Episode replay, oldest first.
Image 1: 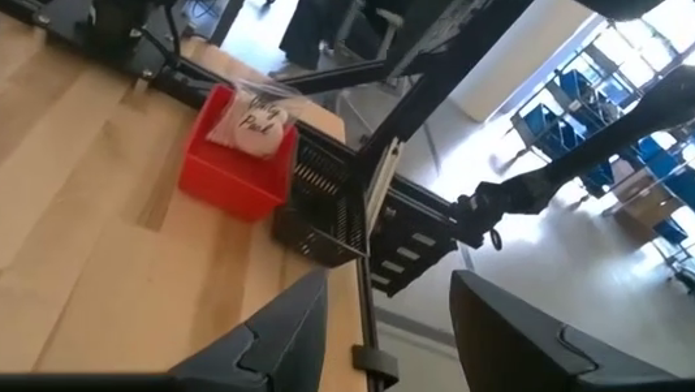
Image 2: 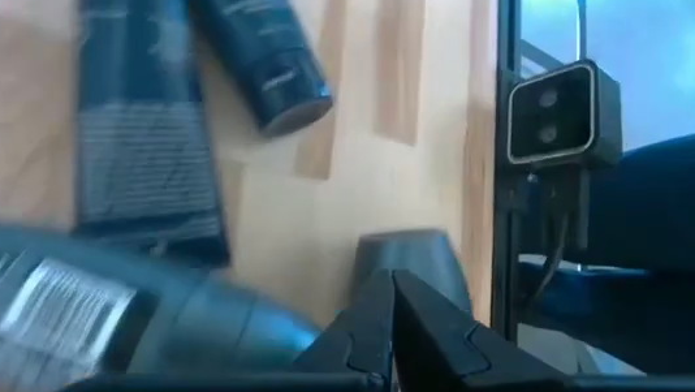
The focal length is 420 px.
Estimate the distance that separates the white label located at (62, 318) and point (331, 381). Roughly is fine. It comes to 0.1 m.
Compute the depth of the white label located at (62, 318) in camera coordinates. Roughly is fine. Roughly 0.1 m from the viewpoint.
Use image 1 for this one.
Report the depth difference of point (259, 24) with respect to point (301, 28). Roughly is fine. Point (259, 24) is 0.4 m farther back.
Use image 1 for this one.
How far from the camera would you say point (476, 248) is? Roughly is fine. Point (476, 248) sits about 0.8 m away.
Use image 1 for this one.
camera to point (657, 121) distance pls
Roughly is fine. Roughly 0.5 m.
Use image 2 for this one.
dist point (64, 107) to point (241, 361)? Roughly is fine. Just about 0.1 m.
